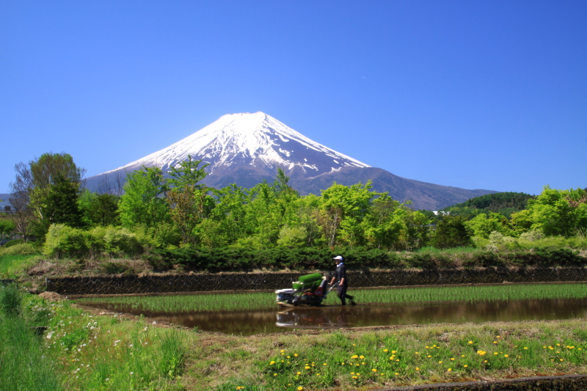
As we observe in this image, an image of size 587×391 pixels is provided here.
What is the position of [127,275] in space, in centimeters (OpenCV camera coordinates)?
(-827, 398, 1939)

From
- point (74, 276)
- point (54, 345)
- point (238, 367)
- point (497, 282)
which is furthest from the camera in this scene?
point (497, 282)

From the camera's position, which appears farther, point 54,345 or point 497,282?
point 497,282

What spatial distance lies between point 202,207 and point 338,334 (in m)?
27.2

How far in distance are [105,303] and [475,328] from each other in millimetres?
13639

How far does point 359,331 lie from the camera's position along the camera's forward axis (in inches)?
347

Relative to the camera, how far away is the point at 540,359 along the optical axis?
6.90 metres

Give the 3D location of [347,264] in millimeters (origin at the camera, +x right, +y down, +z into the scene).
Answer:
(2983, 3815, 21547)

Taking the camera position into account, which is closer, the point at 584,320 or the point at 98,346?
the point at 98,346

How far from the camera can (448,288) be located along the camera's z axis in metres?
19.6

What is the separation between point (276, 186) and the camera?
68688 millimetres

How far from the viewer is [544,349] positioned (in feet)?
23.8

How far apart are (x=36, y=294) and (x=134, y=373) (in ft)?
40.3

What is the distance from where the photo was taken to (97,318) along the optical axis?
33.8 feet

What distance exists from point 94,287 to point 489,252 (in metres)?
21.6

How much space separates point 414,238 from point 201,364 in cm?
4592

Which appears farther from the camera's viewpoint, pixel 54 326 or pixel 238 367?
pixel 54 326

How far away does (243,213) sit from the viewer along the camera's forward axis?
117 feet

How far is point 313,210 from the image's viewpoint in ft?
112

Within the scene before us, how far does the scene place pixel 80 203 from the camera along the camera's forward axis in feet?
119

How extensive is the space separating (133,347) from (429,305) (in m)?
10.8

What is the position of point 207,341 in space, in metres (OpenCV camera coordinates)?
(-1.68, 2.85, 7.61)

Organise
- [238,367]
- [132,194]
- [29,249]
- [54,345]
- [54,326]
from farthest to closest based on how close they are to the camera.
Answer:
1. [132,194]
2. [29,249]
3. [54,326]
4. [54,345]
5. [238,367]
